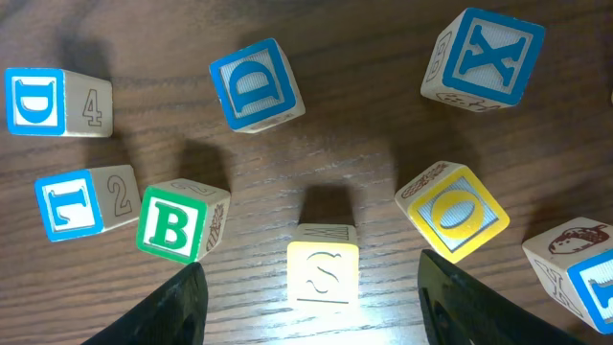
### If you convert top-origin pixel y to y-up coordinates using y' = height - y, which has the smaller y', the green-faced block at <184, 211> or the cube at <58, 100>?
the green-faced block

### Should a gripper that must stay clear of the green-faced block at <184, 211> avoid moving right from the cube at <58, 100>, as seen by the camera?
yes

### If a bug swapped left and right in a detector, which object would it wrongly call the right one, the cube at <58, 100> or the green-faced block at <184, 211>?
the cube

